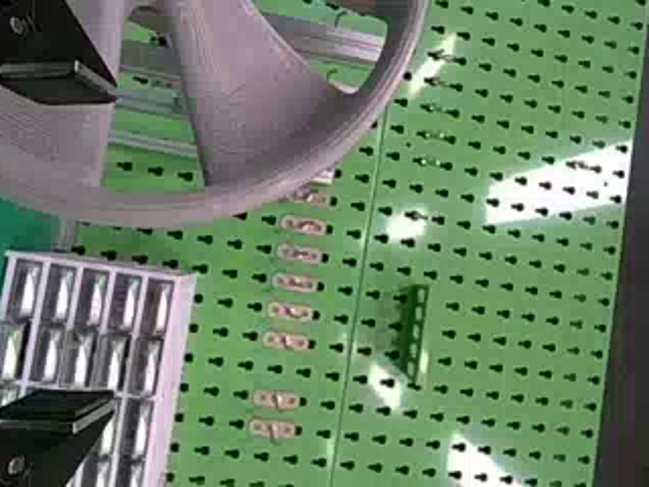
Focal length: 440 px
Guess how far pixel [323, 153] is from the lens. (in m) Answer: 0.218 metres
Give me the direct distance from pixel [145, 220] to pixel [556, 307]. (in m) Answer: 0.826 metres
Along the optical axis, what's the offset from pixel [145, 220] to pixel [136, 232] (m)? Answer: 0.531 metres
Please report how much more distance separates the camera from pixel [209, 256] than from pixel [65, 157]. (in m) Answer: 0.532 metres
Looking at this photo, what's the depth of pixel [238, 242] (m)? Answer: 0.756 metres
